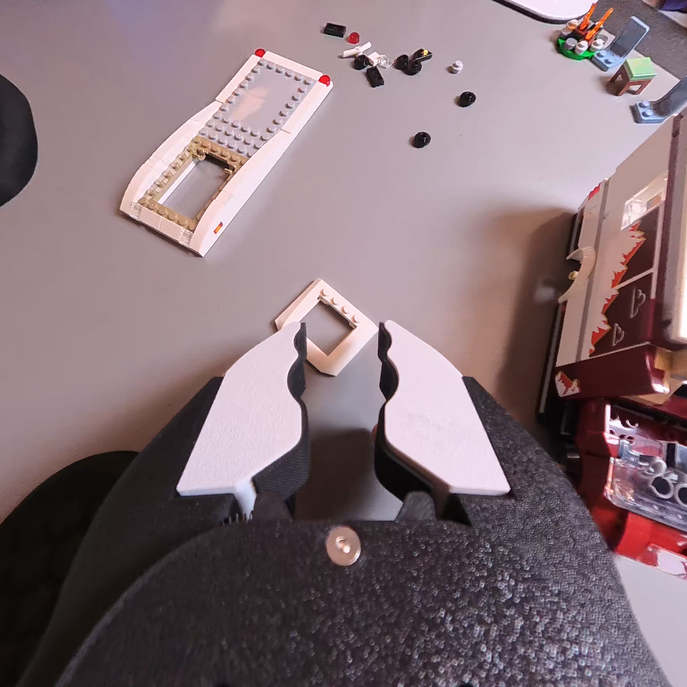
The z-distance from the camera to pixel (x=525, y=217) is 0.183 m.
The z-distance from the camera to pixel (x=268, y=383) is 0.091 m.
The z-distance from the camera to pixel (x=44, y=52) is 0.229 m.
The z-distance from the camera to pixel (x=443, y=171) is 0.193 m.
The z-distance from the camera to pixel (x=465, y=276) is 0.174 m.
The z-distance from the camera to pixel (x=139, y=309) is 0.174 m.
